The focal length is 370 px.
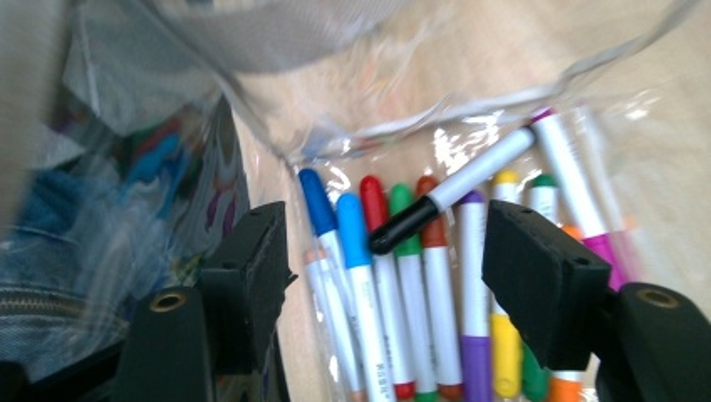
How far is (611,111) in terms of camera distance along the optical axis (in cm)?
24.7

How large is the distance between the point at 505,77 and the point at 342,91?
11.6 cm

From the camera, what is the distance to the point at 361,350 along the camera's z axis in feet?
0.715

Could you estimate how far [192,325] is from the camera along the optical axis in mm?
60

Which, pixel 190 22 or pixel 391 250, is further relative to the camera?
pixel 391 250

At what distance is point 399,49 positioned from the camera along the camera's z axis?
27.1cm

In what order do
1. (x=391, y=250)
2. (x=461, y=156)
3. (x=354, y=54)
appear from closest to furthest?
(x=391, y=250), (x=461, y=156), (x=354, y=54)

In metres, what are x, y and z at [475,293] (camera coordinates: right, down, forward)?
(0.072, 0.056, 0.218)

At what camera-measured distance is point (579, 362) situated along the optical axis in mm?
74

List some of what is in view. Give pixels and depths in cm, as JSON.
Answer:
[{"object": "black-capped marker", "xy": [456, 191], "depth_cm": 22.6}]

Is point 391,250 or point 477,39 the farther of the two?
point 477,39

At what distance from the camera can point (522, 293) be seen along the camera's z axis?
8.4cm

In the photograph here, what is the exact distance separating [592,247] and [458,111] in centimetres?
12.0

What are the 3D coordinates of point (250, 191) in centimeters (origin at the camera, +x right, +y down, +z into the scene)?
(-7.4, -0.6, 26.0)

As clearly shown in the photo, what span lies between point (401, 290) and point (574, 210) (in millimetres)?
118

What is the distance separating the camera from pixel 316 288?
0.234 metres

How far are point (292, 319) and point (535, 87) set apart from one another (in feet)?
0.755

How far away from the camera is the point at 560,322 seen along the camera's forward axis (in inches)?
2.80
